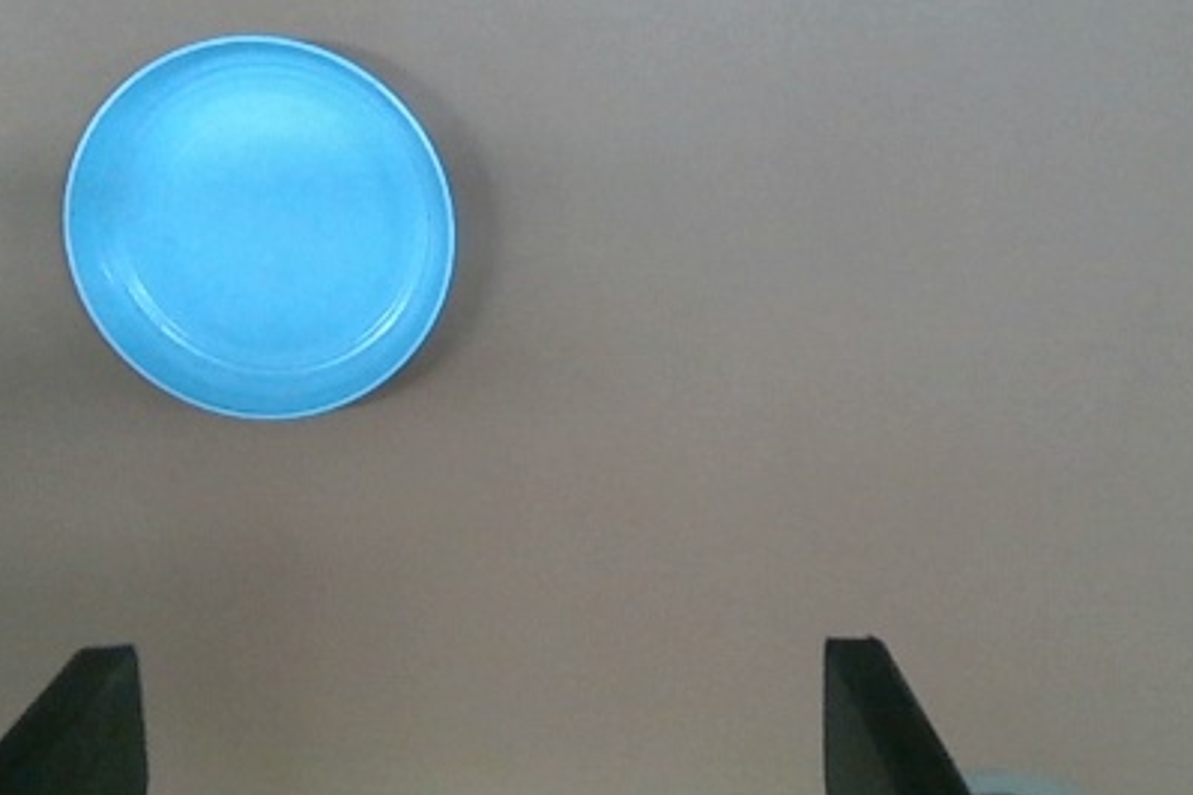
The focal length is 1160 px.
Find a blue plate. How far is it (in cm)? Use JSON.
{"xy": [258, 219], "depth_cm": 59.7}
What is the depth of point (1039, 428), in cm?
63.1
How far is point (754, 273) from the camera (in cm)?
61.2
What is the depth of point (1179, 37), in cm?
58.7
